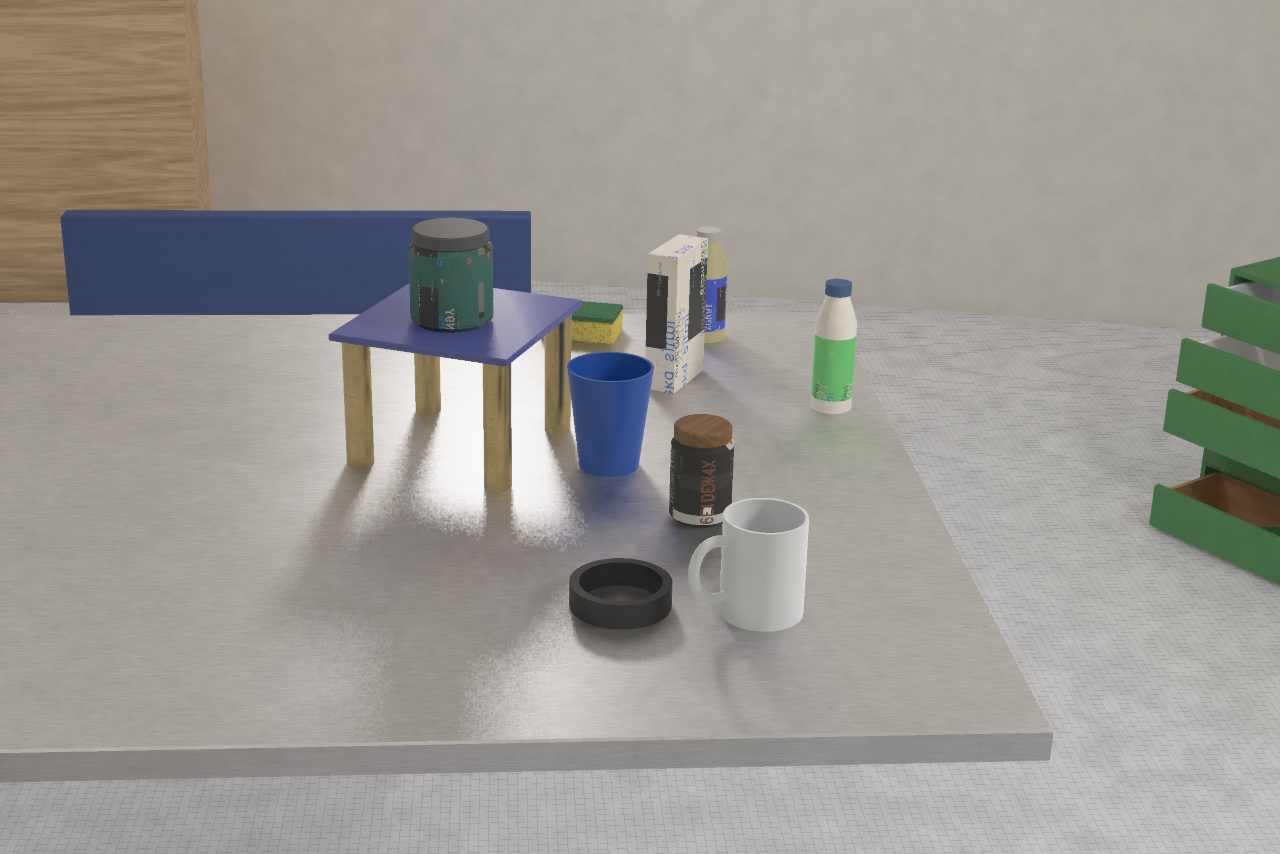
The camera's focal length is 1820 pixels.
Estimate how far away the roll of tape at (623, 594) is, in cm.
162.4
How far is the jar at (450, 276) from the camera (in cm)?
190.0
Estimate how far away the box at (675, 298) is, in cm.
213.1
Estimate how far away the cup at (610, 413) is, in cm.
199.6
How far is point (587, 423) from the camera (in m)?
1.90
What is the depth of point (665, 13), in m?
4.24
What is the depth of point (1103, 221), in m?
4.24
